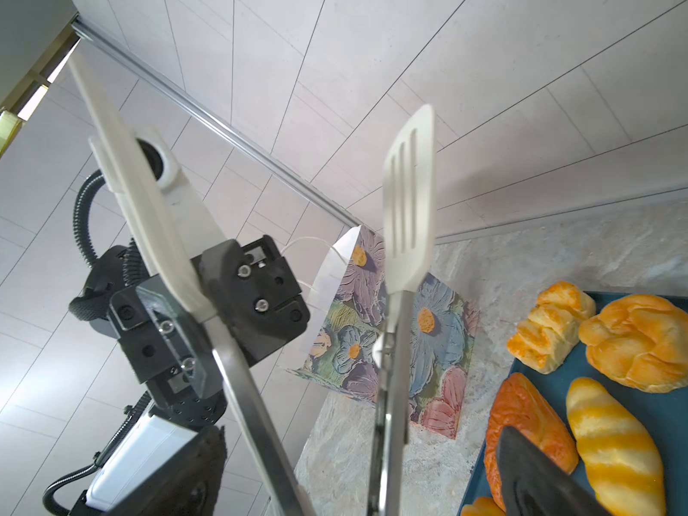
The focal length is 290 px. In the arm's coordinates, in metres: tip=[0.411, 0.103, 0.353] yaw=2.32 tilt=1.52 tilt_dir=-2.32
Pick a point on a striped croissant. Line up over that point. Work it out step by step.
Striped croissant: pixel (615, 445)
Spot straight below the gripper: below the image
Error right in the image ≈ 0.021 m
Error up in the image ≈ 0.091 m
Image right, in the arm's axes = (cos(yaw), sin(yaw)) = (cos(2.32), sin(2.32)) = (-0.681, 0.732)
Image up, in the arm's axes = (-sin(yaw), cos(yaw)) = (-0.732, -0.681)
Move = error right × image right + error up × image up = 0.021 × (-0.681, 0.732) + 0.091 × (-0.732, -0.681) = (-0.081, -0.047) m
Goal = tip + move = (0.411, 0.103) + (-0.081, -0.047) = (0.330, 0.056) m
Distance to move = √((-0.081)² + (-0.047)²) = 0.094 m
Lined up before the move (within 0.02 m)? 0.094 ≥ 0.02, so no
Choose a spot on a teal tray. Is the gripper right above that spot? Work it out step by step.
Teal tray: pixel (679, 416)
Spot straight below the gripper: below the image
Error right in the image ≈ 0.073 m
Error up in the image ≈ 0.105 m
Image right, in the arm's axes = (cos(yaw), sin(yaw)) = (cos(2.32), sin(2.32)) = (-0.681, 0.732)
Image up, in the arm's axes = (-sin(yaw), cos(yaw)) = (-0.732, -0.681)
Move = error right × image right + error up × image up = 0.073 × (-0.681, 0.732) + 0.105 × (-0.732, -0.681) = (-0.127, -0.018) m
Goal = tip + move = (0.411, 0.103) + (-0.127, -0.018) = (0.284, 0.085) m
Distance to move = √((-0.127)² + (-0.018)²) = 0.128 m
Lined up (within 0.02 m)? 0.128 ≥ 0.02, so no
